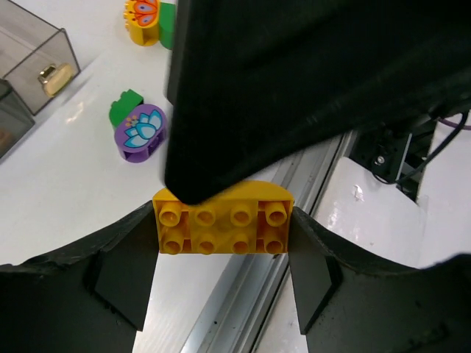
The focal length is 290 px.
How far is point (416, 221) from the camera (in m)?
0.38
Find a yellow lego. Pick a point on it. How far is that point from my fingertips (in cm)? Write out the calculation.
Where the fingertips would meet: at (223, 211), depth ≈ 14.9 cm
Yellow lego: at (141, 14), depth ≈ 35.7 cm
Ahead = object depth − fingertip depth = 35.7 − 14.9 = 20.8 cm
Right of the fingertips ≈ -11.1 cm
Down from the fingertips ≈ -22.2 cm
Distance = √(ahead² + right² + down²) = √(20.8² + (-11.1)² + (-22.2)²) = 32.4 cm
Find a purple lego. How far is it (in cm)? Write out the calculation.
Pixel: (141, 132)
Edge pixels: (126, 118), (156, 147)
Apparent size = √((156 − 126)² + (147 − 118)²) = 42 px
Actual size ≈ 4.4 cm
Distance = focal length × actual size ÷ apparent size = 290 × 4.4 ÷ 42 = 30.4 cm
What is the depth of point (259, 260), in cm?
33.0
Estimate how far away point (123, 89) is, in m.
0.35
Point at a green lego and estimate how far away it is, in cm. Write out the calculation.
Pixel: (129, 99)
Edge pixels: (109, 118), (137, 93)
Apparent size = √((137 − 109)² + (118 − 93)²) = 38 px
Actual size ≈ 4.2 cm
Distance = focal length × actual size ÷ apparent size = 290 × 4.2 ÷ 38 = 32.1 cm
